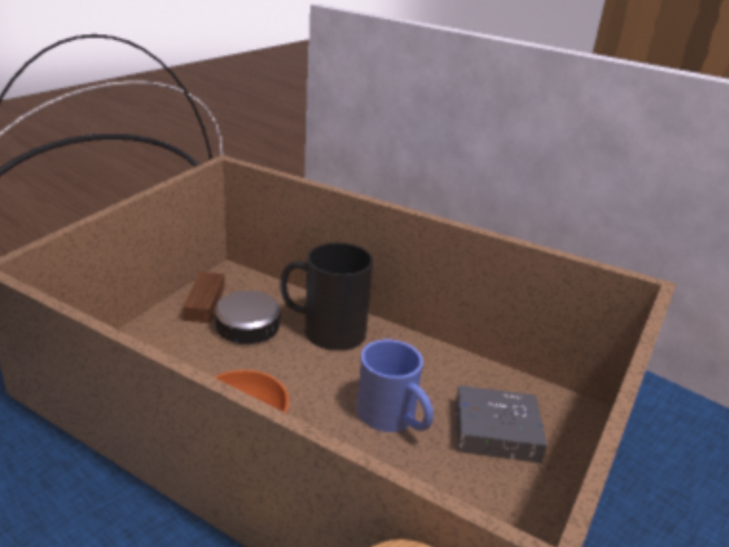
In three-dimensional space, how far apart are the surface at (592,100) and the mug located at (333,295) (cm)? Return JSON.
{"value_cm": 47.7}

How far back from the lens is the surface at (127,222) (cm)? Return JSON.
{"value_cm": 80.9}

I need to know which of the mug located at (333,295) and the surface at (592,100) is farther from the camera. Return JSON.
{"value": "surface at (592,100)"}

